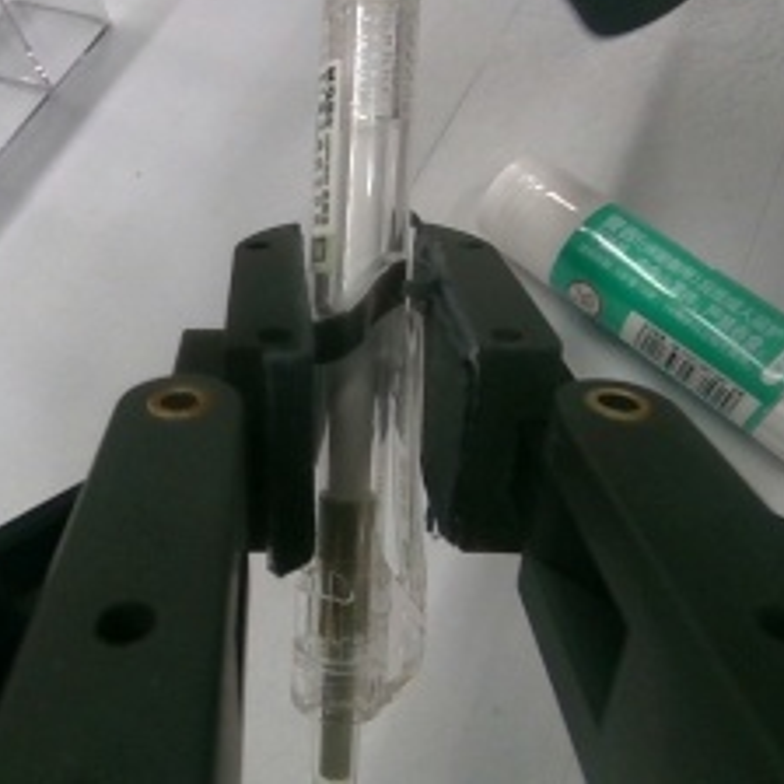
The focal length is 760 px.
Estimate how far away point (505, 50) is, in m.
0.249
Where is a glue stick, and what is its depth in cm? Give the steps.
Position in the image: (740, 355)
Edge pixels: (648, 358), (708, 268)
Size in the image = √((708 - 648)² + (358 - 268)²) = 108 px
Physical size ≈ 2.3 cm
Distance = focal length × physical size / size in the image = 760 × 2.3 / 108 = 16.2 cm
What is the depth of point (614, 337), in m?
0.191
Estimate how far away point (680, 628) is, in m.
0.053
